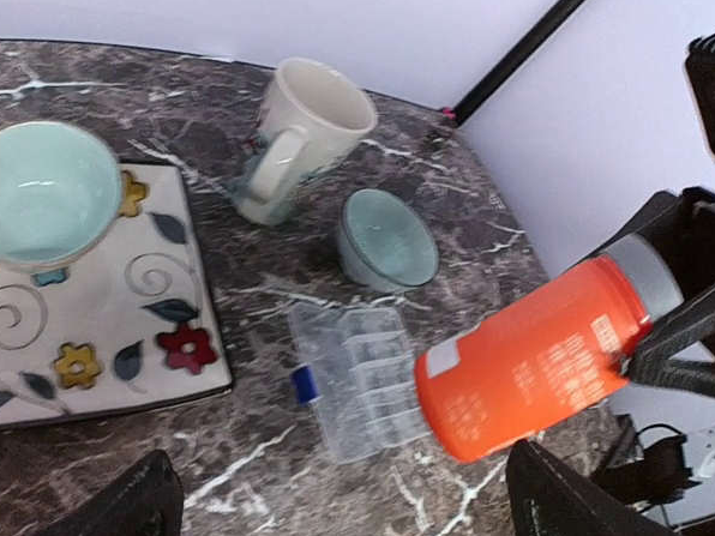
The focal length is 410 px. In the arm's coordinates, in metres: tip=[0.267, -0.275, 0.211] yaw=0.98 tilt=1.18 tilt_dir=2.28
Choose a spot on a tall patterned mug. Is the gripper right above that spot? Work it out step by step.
Tall patterned mug: at (324, 122)
Going straight down, the gripper lands at: (179, 501)
Offset right in the picture ≈ 0.020 m
Offset up in the picture ≈ 0.237 m
Picture right, in the arm's axes = (cos(yaw), sin(yaw)) = (cos(0.98), sin(0.98)) = (0.557, 0.830)
Picture up, in the arm's axes = (-sin(yaw), cos(yaw)) = (-0.830, 0.557)
Move = offset right × picture right + offset up × picture up = 0.020 × (0.557, 0.830) + 0.237 × (-0.830, 0.557) = (-0.186, 0.149) m
New position = tip + move = (0.267, -0.275) + (-0.186, 0.149) = (0.081, -0.126) m
Distance to move = √((-0.186)² + 0.149²) = 0.238 m
Lined up (within 0.02 m)? 0.238 ≥ 0.02, so no
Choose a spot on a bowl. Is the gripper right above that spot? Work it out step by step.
Bowl: at (385, 242)
Going straight down, the gripper lands at: (179, 501)
Offset right in the picture ≈ 0.160 m
Offset up in the picture ≈ 0.268 m
Picture right, in the arm's axes = (cos(yaw), sin(yaw)) = (cos(0.98), sin(0.98)) = (0.557, 0.830)
Picture up, in the arm's axes = (-sin(yaw), cos(yaw)) = (-0.830, 0.557)
Move = offset right × picture right + offset up × picture up = 0.160 × (0.557, 0.830) + 0.268 × (-0.830, 0.557) = (-0.133, 0.282) m
New position = tip + move = (0.267, -0.275) + (-0.133, 0.282) = (0.134, 0.007) m
Distance to move = √((-0.133)² + 0.282²) = 0.312 m
Lined up (within 0.02 m)? 0.312 ≥ 0.02, so no
